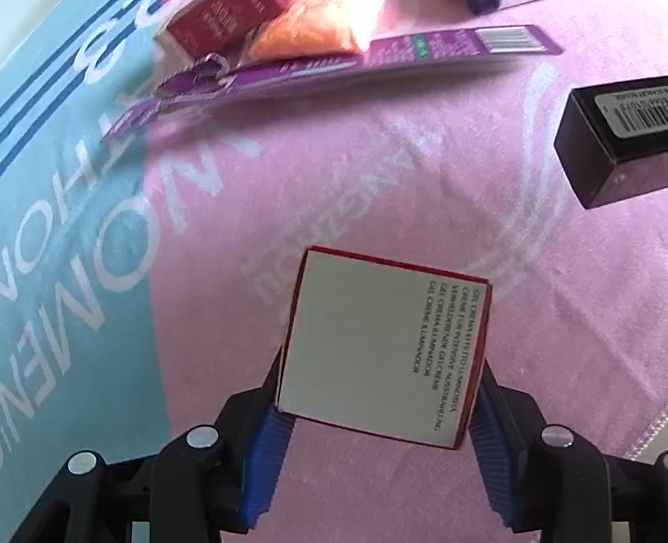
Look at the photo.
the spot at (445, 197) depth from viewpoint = 158 mm
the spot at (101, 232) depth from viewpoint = 205 mm
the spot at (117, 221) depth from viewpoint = 202 mm
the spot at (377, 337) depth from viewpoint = 88 mm
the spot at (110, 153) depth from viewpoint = 216 mm
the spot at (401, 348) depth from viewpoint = 87 mm
